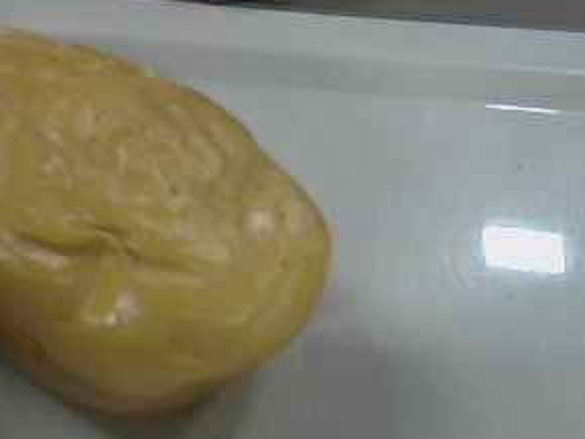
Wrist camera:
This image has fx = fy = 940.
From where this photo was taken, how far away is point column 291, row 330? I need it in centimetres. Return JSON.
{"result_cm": 16.4}

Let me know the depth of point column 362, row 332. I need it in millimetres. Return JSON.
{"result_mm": 207}

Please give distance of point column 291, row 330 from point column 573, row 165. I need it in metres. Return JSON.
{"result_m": 0.104}

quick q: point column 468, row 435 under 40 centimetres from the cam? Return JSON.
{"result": true}

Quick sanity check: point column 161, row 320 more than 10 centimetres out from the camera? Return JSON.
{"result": true}

